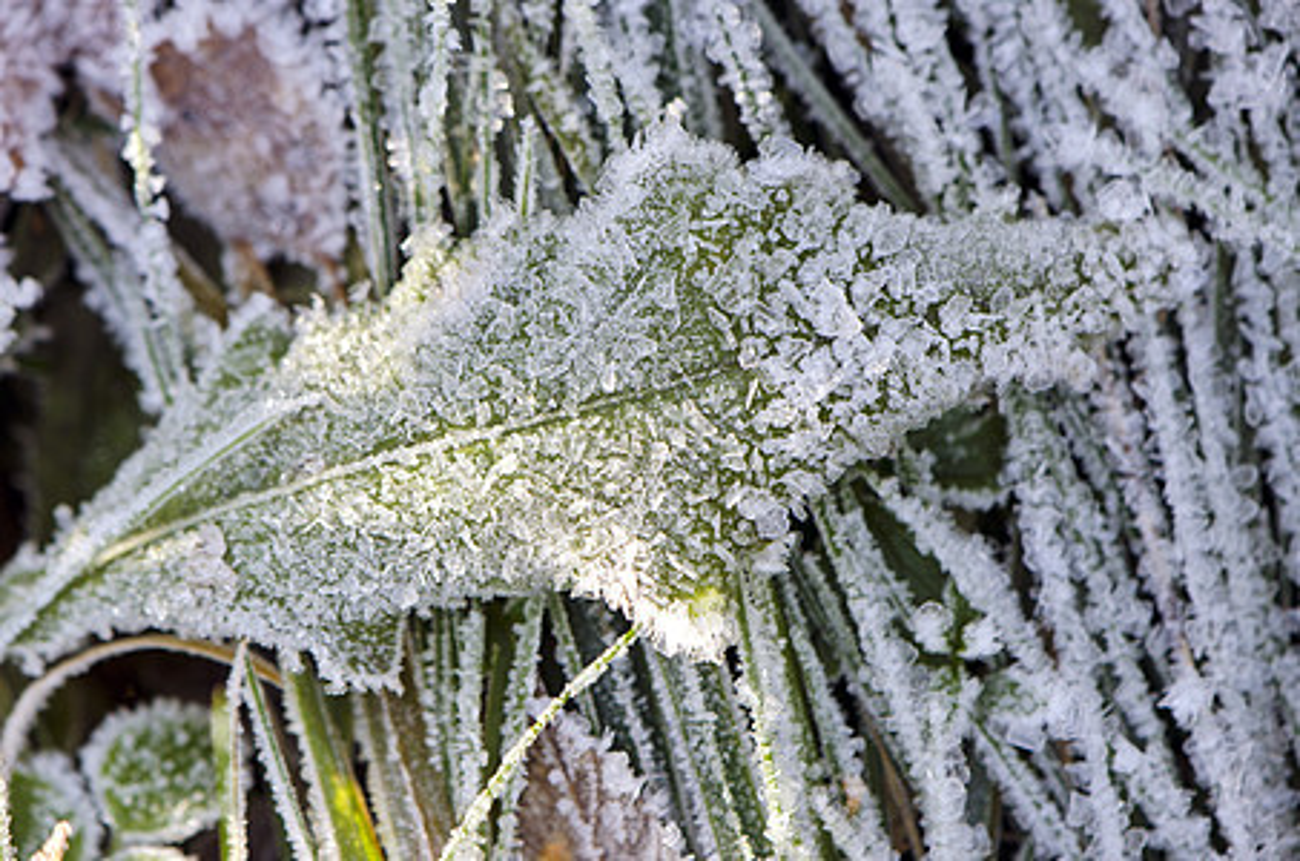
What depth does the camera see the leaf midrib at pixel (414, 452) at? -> About 14.7 centimeters.
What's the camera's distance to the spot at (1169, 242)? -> About 15.0 centimeters.
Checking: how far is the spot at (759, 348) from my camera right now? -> About 14.3 centimeters.
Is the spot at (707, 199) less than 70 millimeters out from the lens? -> No.
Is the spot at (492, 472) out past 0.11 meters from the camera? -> Yes.
